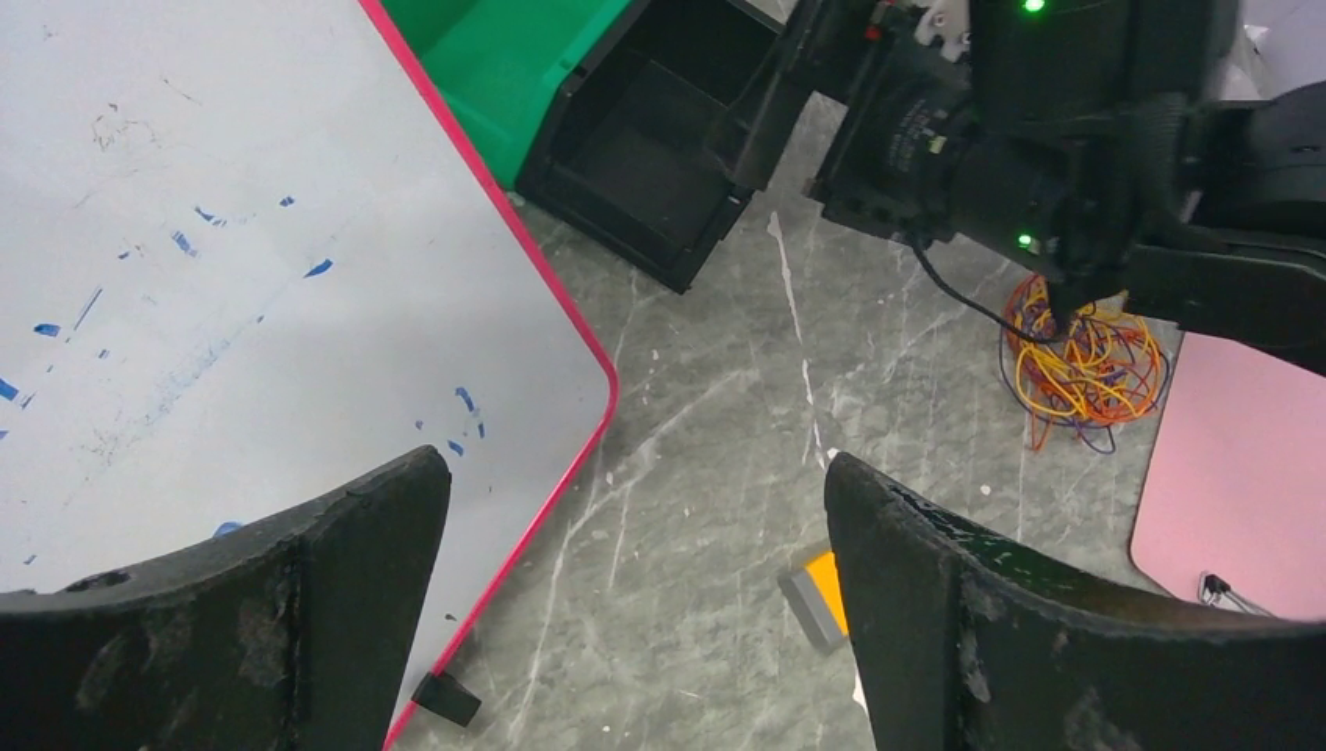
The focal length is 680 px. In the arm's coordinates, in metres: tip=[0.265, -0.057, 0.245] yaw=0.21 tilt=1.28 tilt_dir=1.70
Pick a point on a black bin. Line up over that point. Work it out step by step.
Black bin: pixel (623, 176)
Going straight down, the gripper lands at: (535, 568)
Gap right in the image: about 0.038 m
Gap up in the image: about 0.258 m
Image right, in the arm's axes = (cos(yaw), sin(yaw)) = (cos(0.21), sin(0.21)) = (0.978, 0.208)
Image up, in the arm's axes = (-sin(yaw), cos(yaw)) = (-0.208, 0.978)
Move = gap right * image right + gap up * image up = 0.038 * (0.978, 0.208) + 0.258 * (-0.208, 0.978) = (-0.017, 0.260) m
Goal = tip + move = (0.265, -0.057) + (-0.017, 0.260) = (0.248, 0.203) m
Distance to move = sqrt((-0.017)^2 + 0.260^2) = 0.261 m
Lined up to begin with (within 0.02 m)? 0.261 >= 0.02, so no
